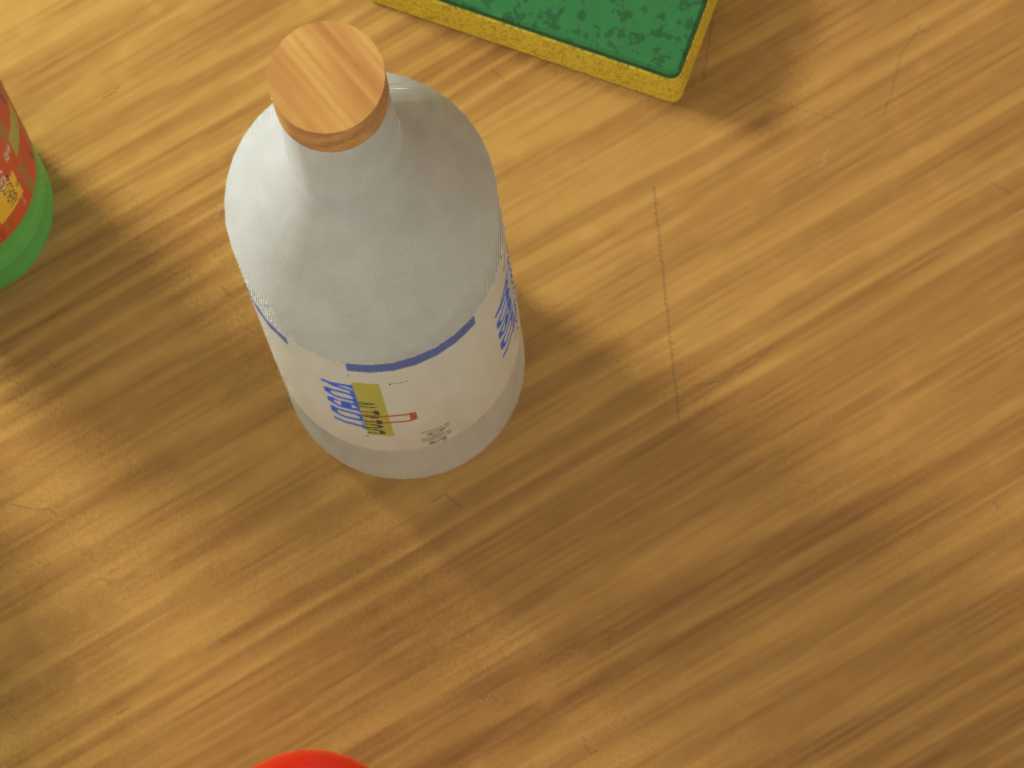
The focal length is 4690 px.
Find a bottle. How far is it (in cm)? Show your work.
Position in the image: (376, 259)
Edge pixels: (245, 280), (501, 216)
Size in pixels = √((501 - 245)² + (280 - 216)²) = 264 px
Actual size ≈ 7.3 cm
Depth = focal length · actual size / size in pixels = 4690 · 7.3 / 264 = 129.7 cm
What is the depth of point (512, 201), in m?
1.495
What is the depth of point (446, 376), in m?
1.366
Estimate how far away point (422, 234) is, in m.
1.271
